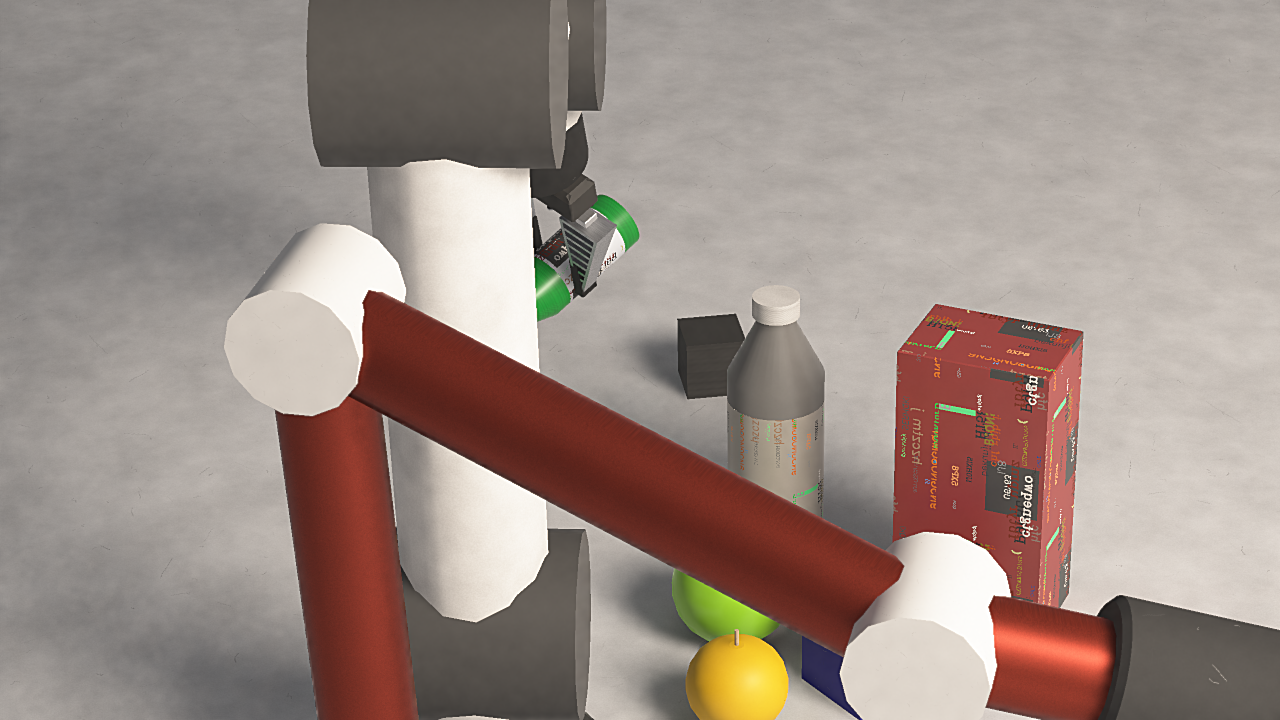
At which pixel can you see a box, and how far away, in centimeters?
(991, 441), 179.1 centimeters

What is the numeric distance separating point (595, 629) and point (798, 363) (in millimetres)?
209

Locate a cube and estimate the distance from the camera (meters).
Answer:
(707, 353), 2.115 meters

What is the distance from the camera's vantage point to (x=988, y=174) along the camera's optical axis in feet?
8.038

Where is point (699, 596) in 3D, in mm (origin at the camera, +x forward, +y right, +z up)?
(1821, 36, -143)

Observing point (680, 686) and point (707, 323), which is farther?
point (707, 323)

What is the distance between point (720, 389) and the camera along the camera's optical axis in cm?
213.0

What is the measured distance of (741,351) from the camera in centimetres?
189.3

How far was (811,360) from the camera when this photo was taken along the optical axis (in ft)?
6.199

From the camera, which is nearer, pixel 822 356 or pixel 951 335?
pixel 951 335

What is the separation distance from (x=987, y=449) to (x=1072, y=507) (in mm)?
100

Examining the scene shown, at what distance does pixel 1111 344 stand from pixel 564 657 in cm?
71.6

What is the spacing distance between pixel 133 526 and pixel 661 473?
0.871 meters

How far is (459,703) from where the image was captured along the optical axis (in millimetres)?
1630

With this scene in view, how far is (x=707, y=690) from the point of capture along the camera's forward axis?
1.746 meters

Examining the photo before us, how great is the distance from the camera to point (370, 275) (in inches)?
49.26

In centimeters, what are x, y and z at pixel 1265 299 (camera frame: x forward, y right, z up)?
(224.7, 46.7, 4.5)

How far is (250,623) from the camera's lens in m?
1.888

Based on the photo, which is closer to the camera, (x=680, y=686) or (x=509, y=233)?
(x=509, y=233)
